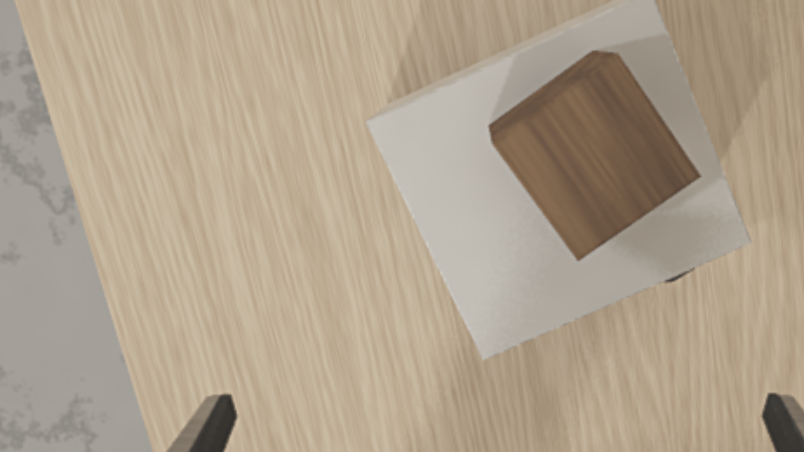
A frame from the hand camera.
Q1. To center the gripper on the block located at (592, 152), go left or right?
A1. To line up with the block located at (592, 152), the gripper must shift right.

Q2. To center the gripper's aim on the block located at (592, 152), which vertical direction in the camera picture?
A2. Pointing the TCP at the block located at (592, 152) means moving it in the image up.

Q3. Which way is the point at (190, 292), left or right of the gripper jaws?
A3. To grasp the point at (190, 292), the jaws have to slide left.

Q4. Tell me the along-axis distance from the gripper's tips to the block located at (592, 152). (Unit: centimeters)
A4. Along where the gripper points, the separation between its tips and the block located at (592, 152) is 7.2 centimeters.

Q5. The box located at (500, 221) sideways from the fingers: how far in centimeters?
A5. For the fingers to line up with the box located at (500, 221), the hand should shift 0.1 centimeters right.

